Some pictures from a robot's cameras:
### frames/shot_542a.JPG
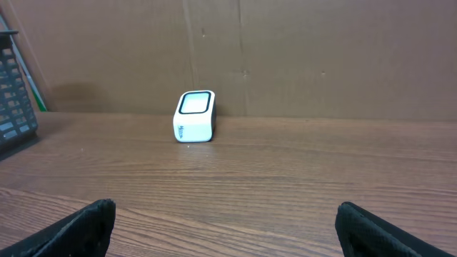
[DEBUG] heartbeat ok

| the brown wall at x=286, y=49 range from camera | 22 inches |
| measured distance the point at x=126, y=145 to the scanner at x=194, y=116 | 7 inches |
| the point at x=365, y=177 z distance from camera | 15 inches |
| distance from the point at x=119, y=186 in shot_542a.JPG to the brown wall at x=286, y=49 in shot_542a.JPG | 18 inches |
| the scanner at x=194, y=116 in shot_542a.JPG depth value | 21 inches |
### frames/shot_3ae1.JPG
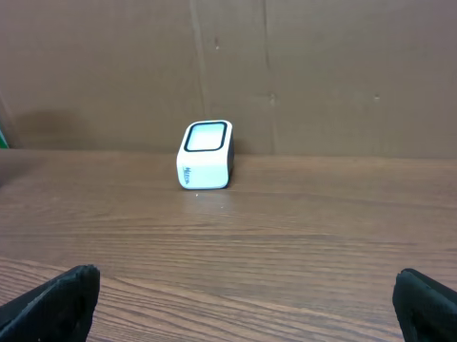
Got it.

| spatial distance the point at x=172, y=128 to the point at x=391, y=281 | 22 inches |
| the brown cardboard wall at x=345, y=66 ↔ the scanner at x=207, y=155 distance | 11 inches |
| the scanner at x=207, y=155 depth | 21 inches |
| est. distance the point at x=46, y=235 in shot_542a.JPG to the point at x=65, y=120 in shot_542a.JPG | 34 inches |
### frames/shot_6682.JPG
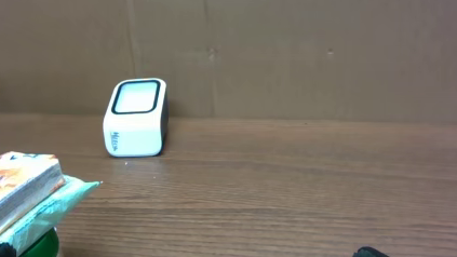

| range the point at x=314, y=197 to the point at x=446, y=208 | 5 inches |
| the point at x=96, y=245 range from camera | 14 inches |
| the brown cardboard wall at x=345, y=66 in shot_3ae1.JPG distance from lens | 21 inches |
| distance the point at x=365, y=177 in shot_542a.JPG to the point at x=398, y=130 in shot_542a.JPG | 8 inches |
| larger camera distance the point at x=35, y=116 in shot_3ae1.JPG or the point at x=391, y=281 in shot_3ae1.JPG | the point at x=35, y=116 in shot_3ae1.JPG |
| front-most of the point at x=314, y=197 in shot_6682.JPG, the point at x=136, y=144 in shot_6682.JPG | the point at x=314, y=197 in shot_6682.JPG |
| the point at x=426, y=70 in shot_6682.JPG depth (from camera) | 22 inches |
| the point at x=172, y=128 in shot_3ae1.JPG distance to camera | 28 inches |
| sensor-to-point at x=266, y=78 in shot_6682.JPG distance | 24 inches |
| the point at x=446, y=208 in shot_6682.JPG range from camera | 16 inches |
